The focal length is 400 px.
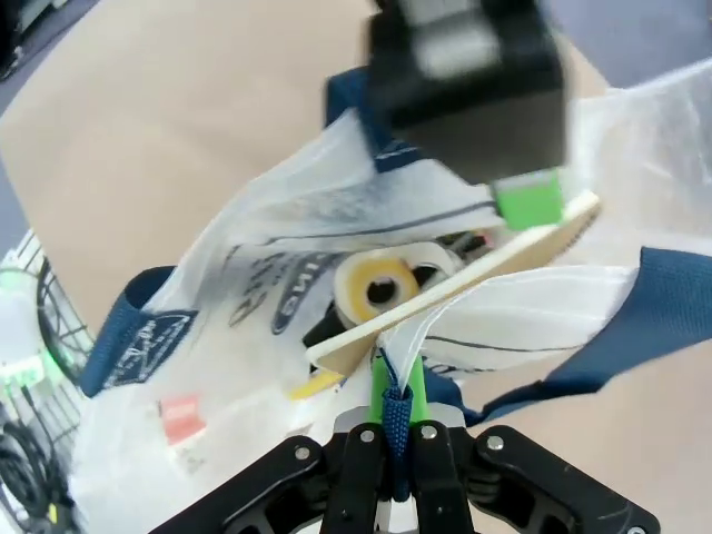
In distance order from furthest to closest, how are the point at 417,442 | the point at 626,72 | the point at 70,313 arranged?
the point at 626,72 > the point at 70,313 > the point at 417,442

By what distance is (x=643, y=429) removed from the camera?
13.50 inches

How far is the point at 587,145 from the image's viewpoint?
0.33 meters

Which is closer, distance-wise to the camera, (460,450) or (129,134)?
(460,450)

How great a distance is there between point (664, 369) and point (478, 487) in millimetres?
401

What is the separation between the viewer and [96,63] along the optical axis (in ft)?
1.18

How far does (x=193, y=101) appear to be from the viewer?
35.7 centimetres

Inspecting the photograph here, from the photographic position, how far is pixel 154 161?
0.36m

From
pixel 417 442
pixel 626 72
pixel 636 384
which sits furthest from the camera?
pixel 626 72

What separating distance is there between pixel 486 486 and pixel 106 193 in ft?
1.39

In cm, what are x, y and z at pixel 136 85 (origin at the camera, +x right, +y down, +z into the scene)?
(-24.0, -20.7, 35.9)

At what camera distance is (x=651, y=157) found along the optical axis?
1.079 ft

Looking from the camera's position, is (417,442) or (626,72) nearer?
(417,442)

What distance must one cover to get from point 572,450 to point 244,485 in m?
0.39

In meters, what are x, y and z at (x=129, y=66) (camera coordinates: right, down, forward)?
(-0.256, -0.235, 0.359)

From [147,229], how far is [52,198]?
0.484 feet

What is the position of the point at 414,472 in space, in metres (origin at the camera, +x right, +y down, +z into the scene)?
(0.013, 0.046, 0.085)

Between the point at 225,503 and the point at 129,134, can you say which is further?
the point at 129,134

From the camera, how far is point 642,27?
4.019 ft

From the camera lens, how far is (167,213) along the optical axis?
35.8 centimetres

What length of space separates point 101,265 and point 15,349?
0.945ft

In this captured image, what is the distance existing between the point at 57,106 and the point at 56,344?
13.93 inches

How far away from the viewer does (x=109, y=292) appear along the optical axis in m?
0.36
